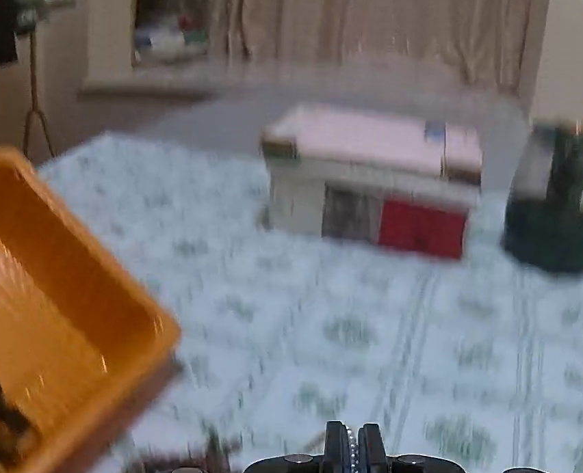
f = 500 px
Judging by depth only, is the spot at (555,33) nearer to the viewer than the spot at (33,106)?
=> yes
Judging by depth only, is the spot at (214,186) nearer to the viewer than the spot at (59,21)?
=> yes
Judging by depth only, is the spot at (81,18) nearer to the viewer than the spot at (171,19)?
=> yes
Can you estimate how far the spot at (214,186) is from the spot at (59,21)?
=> 124 cm
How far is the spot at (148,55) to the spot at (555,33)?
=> 143 cm
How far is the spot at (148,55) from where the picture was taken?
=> 185 cm
